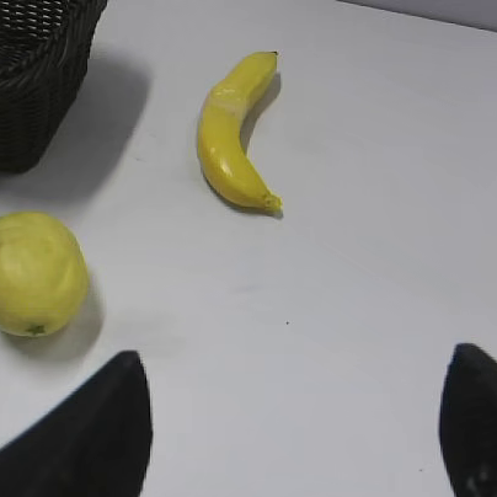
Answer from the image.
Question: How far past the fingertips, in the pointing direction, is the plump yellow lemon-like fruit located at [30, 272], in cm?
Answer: ~22.6 centimetres

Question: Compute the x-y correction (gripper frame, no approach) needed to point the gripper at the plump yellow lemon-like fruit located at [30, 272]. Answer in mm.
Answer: 153 millimetres left, then 72 millimetres down

